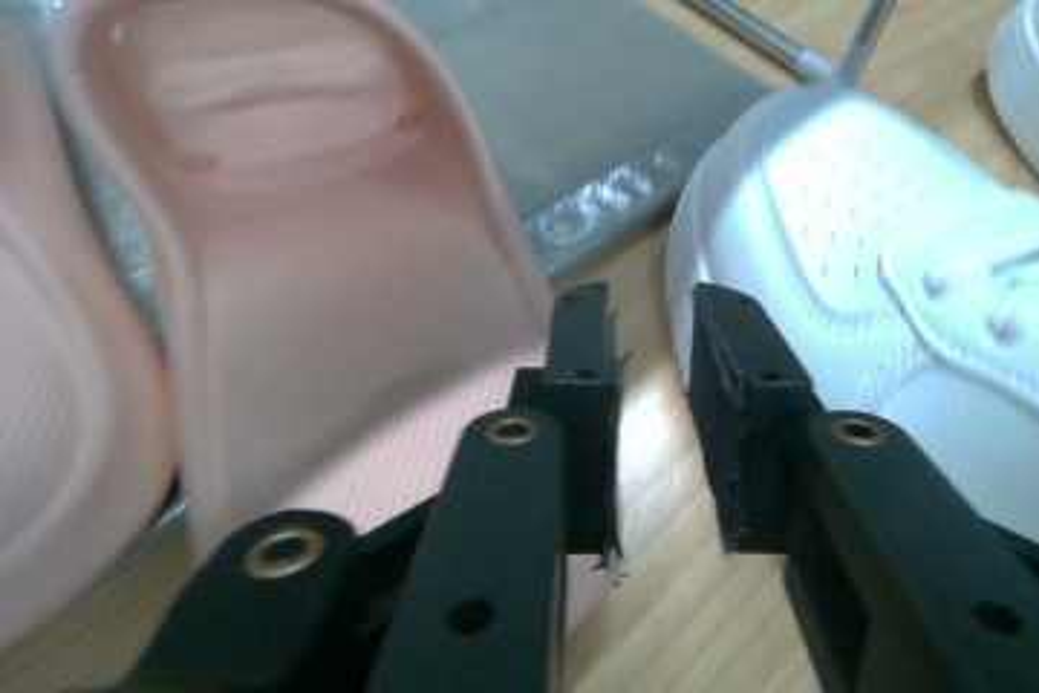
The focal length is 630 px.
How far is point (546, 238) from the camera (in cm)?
21.1
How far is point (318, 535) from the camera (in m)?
0.063
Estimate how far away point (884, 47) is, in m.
0.308
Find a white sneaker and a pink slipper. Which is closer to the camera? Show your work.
White sneaker: at (1008, 327), depth ≈ 12.1 cm
Pink slipper: at (269, 111), depth ≈ 17.8 cm
Comparison: 12.1 < 17.8
Closer to the camera: white sneaker
